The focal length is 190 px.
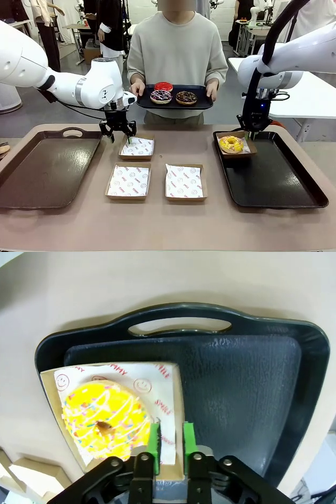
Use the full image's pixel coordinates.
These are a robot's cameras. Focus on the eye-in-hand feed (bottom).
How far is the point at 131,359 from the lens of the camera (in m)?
0.18

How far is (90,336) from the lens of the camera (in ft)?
0.52

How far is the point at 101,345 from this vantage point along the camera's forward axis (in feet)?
0.57

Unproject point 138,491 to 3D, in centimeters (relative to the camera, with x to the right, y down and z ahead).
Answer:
(-1.3, 4.9, 7.2)

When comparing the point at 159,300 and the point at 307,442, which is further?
the point at 307,442

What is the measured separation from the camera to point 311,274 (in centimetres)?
13.0

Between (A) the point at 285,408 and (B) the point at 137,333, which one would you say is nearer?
(B) the point at 137,333

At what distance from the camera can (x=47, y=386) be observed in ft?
0.53

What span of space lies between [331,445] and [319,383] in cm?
166.8

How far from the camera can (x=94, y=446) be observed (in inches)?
7.23

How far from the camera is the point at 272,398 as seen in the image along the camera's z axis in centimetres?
18.9

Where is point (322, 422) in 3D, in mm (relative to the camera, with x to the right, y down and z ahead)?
(219, 61, 207)

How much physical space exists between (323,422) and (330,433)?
169.5 cm

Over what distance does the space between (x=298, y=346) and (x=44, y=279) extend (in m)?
0.26

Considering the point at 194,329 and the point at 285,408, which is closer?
the point at 194,329

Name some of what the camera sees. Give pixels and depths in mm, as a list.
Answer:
- black tray (242, 389): 186 mm
- yellow sprinkled donut (106, 423): 170 mm
- paper-lined cardboard box (170, 384): 167 mm

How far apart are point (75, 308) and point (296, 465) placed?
38.0 centimetres

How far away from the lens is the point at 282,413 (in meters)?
0.20
